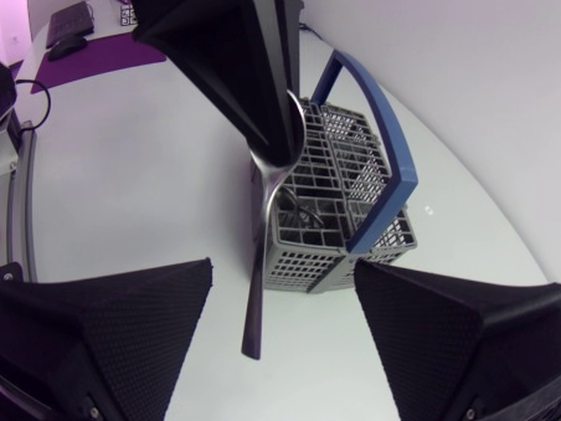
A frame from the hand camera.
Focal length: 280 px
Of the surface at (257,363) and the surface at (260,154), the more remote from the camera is the surface at (257,363).
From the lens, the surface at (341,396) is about 265 mm away.
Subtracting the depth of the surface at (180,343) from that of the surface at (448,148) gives 565 mm.
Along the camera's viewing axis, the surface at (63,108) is 403 mm out.
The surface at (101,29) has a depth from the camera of 621 mm.
